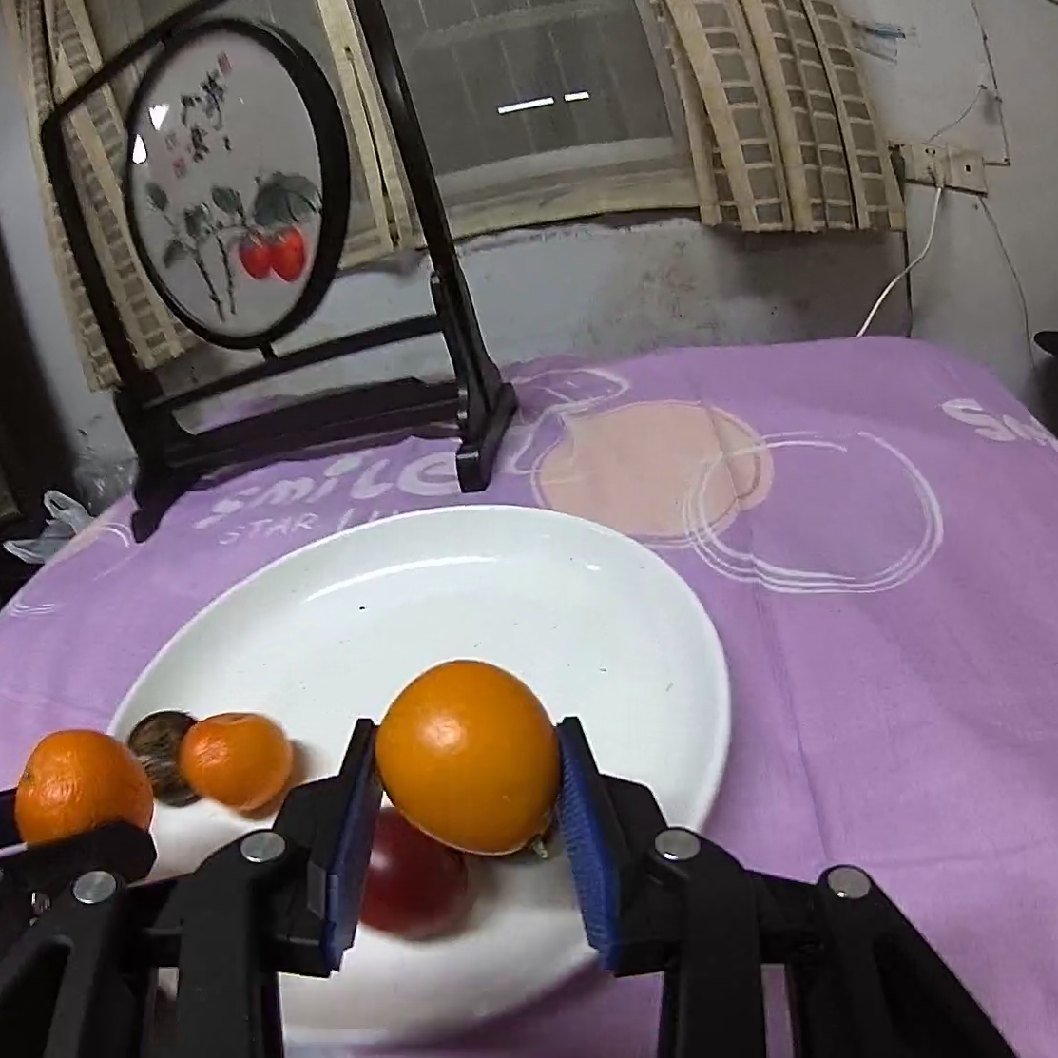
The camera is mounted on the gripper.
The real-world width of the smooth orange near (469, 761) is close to 3.4 centimeters.
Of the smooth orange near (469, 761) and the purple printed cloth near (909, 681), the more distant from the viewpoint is the purple printed cloth.
